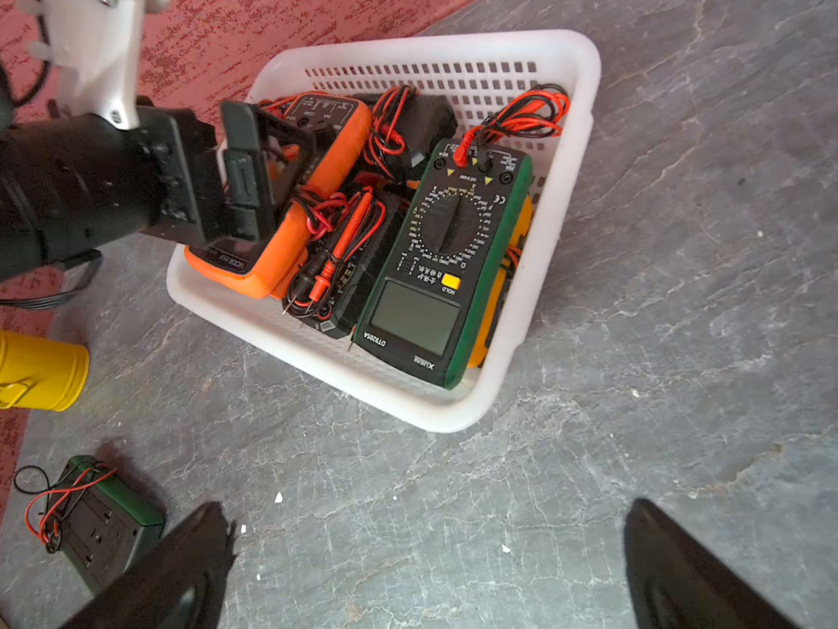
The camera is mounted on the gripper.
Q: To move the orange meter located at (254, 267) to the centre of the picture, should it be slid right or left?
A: Right.
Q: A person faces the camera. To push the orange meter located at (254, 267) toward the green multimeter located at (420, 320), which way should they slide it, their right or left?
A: Left.
